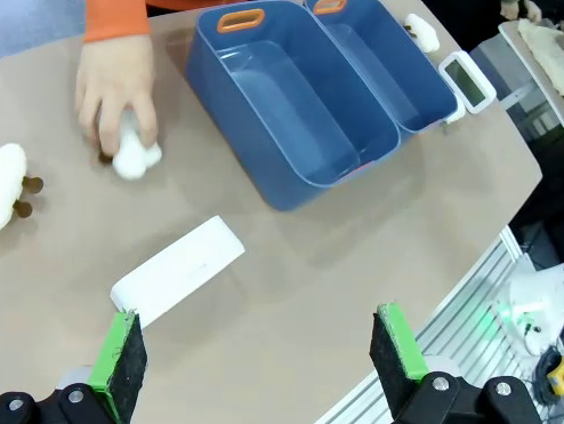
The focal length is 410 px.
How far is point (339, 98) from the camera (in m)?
0.605
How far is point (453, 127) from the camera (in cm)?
77.8
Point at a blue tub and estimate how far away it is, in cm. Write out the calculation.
Position in the image: (300, 121)
Opposite edges: (229, 5), (341, 180)
Size in the image = sqrt((341 - 229)**2 + (180 - 5)**2) = 208 px
True size ~ 29.5 cm
Depth = focal length * true size / size in the image = 410 * 29.5 / 208 = 58.1 cm
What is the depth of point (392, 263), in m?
0.578
